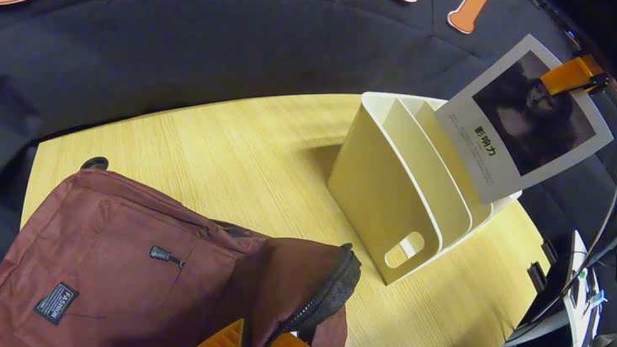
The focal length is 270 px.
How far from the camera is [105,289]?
18.6 centimetres

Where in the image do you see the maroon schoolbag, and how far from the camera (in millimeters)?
[105,281], 191 millimeters

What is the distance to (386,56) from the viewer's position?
25.95 inches

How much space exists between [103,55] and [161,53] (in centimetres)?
10.3

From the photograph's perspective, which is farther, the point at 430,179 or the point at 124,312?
the point at 430,179

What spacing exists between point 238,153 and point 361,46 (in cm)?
43.0

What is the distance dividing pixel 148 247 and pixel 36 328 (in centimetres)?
16.7

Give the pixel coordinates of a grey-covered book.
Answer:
(522, 120)

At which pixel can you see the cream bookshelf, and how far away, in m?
[410, 189], 0.312 m

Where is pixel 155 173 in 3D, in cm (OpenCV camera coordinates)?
(-25.7, -0.7, 40.5)

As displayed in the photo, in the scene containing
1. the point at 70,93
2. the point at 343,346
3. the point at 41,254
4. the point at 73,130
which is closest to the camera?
the point at 41,254

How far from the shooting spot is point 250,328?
115 millimetres

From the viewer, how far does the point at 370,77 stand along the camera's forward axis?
73.5 centimetres

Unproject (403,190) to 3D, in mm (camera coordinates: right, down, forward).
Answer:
(120, 20, 324)

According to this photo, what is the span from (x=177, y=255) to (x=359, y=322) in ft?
0.868

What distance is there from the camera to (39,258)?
160mm

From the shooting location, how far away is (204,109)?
0.563 meters

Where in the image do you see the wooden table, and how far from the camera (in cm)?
(233, 146), 50.0 cm

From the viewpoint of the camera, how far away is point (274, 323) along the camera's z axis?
0.113 m

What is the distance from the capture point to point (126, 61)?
0.358 metres

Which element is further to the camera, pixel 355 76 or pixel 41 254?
pixel 355 76
